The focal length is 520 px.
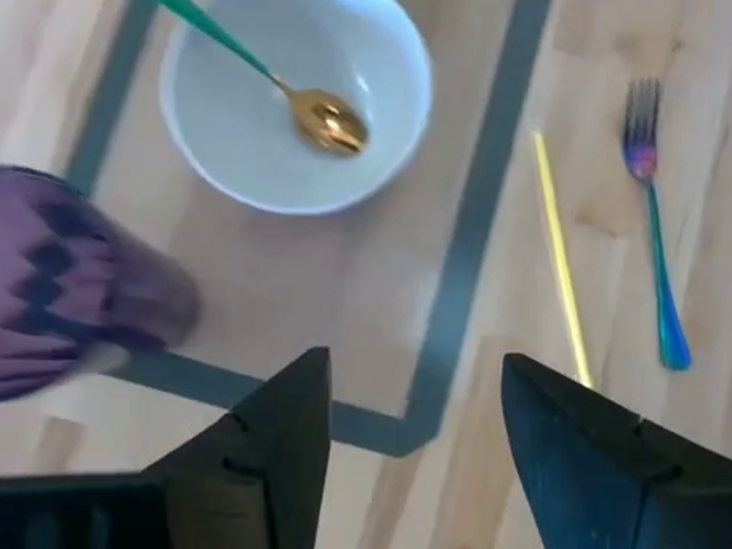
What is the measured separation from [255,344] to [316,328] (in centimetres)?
4.2

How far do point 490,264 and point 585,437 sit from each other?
0.962ft

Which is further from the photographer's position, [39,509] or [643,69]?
[643,69]

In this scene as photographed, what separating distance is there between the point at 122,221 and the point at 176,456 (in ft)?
1.092

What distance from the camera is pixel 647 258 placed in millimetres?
360

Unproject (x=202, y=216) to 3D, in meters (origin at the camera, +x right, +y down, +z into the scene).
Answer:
(-0.112, -0.039, 0.358)

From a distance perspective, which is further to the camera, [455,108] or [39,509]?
[455,108]

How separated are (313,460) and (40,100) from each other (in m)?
0.387

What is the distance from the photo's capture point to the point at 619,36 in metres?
0.380

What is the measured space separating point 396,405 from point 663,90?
0.985ft

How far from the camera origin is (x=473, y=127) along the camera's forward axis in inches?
14.55

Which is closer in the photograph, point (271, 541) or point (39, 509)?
point (39, 509)

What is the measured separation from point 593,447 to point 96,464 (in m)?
0.353

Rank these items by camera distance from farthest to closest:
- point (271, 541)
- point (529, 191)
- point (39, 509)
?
point (529, 191), point (271, 541), point (39, 509)

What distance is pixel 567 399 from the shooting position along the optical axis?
81 mm

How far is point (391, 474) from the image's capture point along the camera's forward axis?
1.116ft

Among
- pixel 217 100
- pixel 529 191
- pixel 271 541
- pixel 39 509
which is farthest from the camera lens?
pixel 529 191

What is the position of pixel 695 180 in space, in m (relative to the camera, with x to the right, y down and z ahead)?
(0.238, -0.068, 0.368)

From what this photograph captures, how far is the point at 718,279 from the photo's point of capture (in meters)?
0.359

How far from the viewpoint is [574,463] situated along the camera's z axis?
2.96 inches

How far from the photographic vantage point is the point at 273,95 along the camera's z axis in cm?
34.2

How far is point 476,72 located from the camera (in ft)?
1.229

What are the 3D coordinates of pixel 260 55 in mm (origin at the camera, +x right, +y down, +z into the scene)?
(-68, -141, 335)
